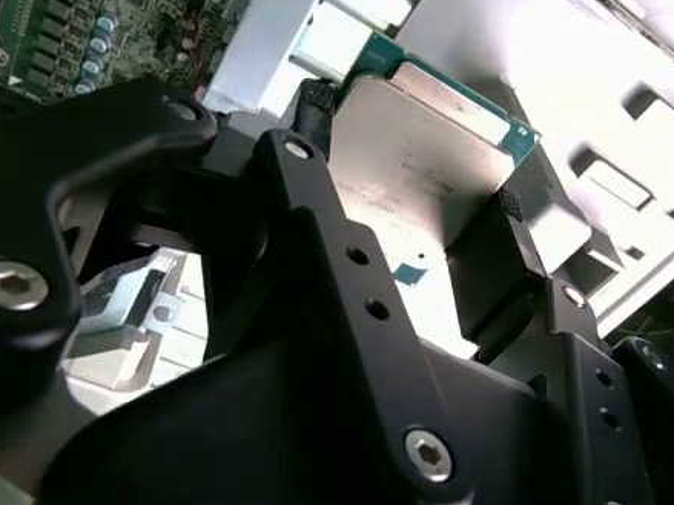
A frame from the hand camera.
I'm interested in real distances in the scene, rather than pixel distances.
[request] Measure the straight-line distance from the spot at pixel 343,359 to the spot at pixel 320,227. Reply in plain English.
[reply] About 2.5 centimeters.
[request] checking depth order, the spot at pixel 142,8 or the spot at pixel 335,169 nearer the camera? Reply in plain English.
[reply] It's the spot at pixel 335,169.
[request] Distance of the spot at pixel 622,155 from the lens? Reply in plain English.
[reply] Depth: 38.1 centimeters.
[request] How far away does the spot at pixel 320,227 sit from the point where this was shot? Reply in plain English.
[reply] About 9.3 centimeters from the camera.
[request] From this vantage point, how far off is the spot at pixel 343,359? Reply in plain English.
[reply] The depth is 7.5 centimeters.
